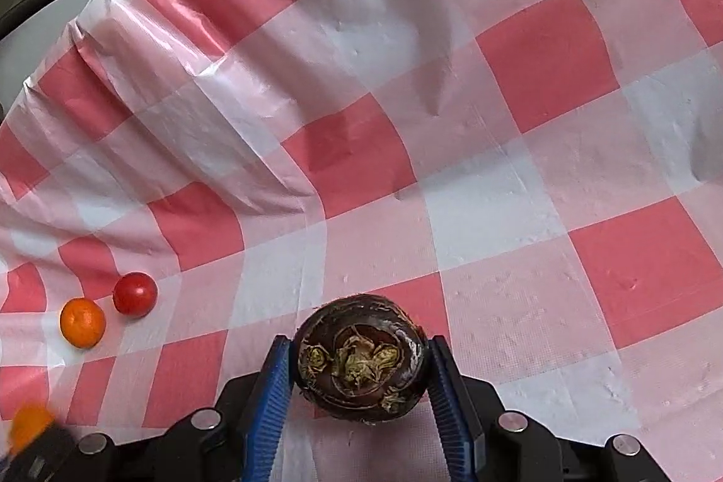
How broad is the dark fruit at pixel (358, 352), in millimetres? approx. 37 millimetres
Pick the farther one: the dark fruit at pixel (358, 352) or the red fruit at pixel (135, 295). the red fruit
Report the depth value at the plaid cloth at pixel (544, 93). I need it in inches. approx. 6.0 inches
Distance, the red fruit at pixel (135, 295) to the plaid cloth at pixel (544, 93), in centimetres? approx. 26.7 centimetres
